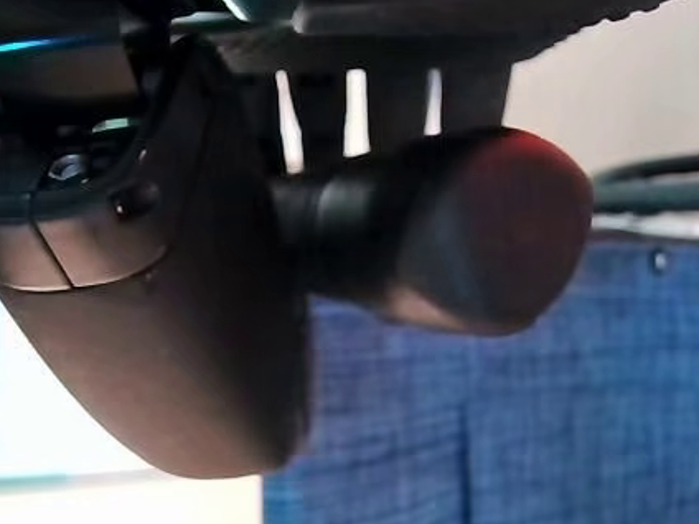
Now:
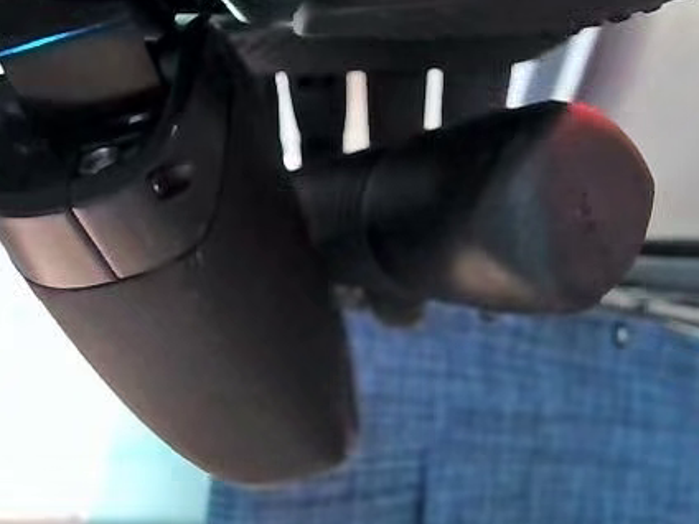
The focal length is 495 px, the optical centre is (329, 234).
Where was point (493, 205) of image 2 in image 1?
moved
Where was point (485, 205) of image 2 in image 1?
moved
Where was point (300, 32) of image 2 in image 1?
on the gripper
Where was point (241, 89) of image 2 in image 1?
on the gripper
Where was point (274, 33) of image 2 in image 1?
on the gripper
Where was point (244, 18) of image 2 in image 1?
on the gripper
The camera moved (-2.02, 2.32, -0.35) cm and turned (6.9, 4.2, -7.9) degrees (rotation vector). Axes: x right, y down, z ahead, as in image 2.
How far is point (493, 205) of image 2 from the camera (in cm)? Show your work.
Same point in image 1: it moved, so can't triangulate
Depth by eye ≈ 7.2 cm
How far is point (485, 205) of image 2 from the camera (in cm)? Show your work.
Same point in image 1: it moved, so can't triangulate
Depth by eye ≈ 7.3 cm
